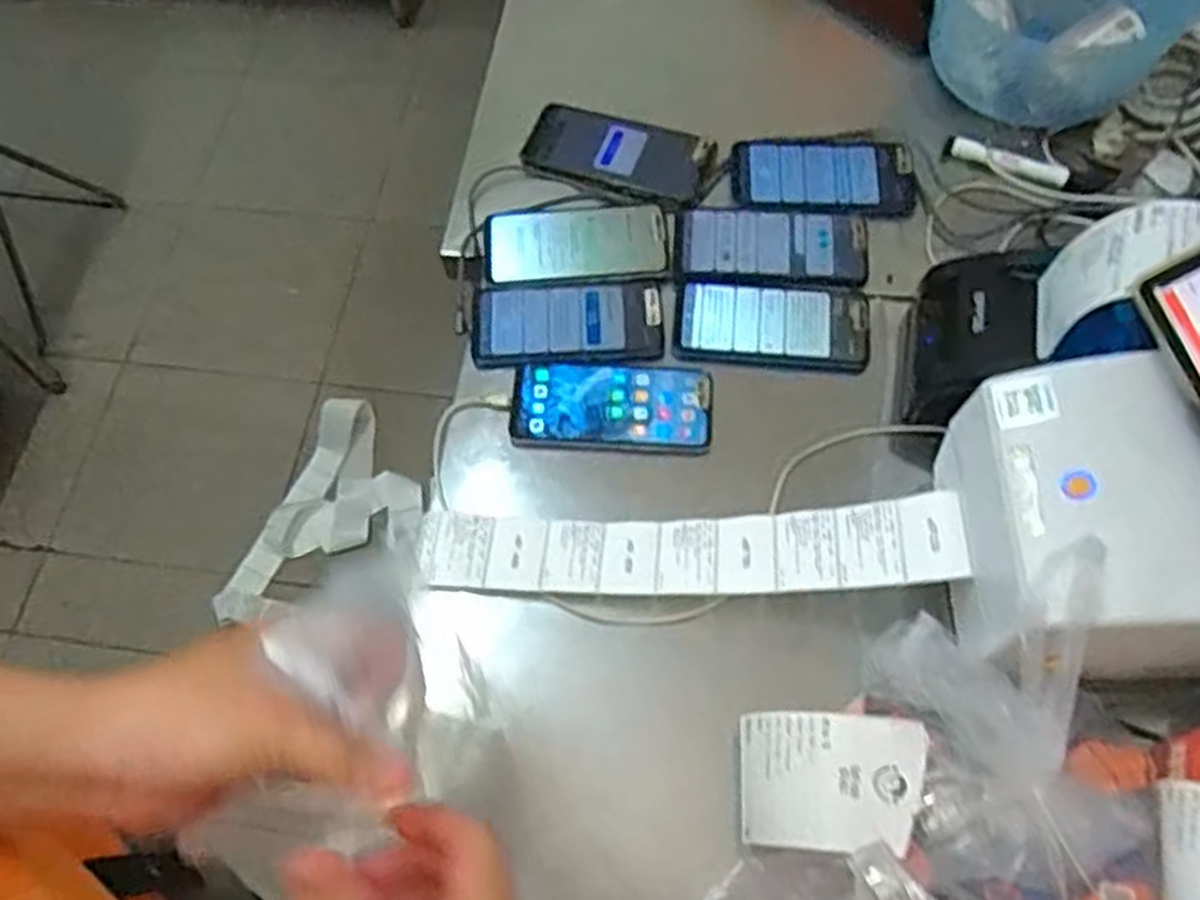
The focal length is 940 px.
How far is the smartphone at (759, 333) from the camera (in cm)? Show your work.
Edge pixels: (674, 320), (870, 334)
Physical size parallel to the image plane ~ 16.6 cm
Size in pixels = sqrt((870 - 674)**2 + (334 - 320)**2) = 196 px
Distance = focal length * physical size / size in pixels = 940 * 16.6 / 196 = 79.6 cm
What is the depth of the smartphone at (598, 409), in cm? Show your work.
Edge pixels: (510, 403), (711, 411)
Physical size parallel to the image plane ~ 16.4 cm
Size in pixels = sqrt((711 - 510)**2 + (411 - 403)**2) = 201 px
Distance = focal length * physical size / size in pixels = 940 * 16.4 / 201 = 76.7 cm
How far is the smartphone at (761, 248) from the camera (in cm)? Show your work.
Edge pixels: (675, 243), (868, 253)
Physical size parallel to the image plane ~ 16.8 cm
Size in pixels = sqrt((868 - 675)**2 + (253 - 243)**2) = 193 px
Distance = focal length * physical size / size in pixels = 940 * 16.8 / 193 = 81.8 cm
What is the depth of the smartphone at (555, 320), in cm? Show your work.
Edge pixels: (470, 330), (664, 319)
Physical size parallel to the image plane ~ 16.5 cm
Size in pixels = sqrt((664 - 470)**2 + (330 - 319)**2) = 194 px
Distance = focal length * physical size / size in pixels = 940 * 16.5 / 194 = 79.9 cm
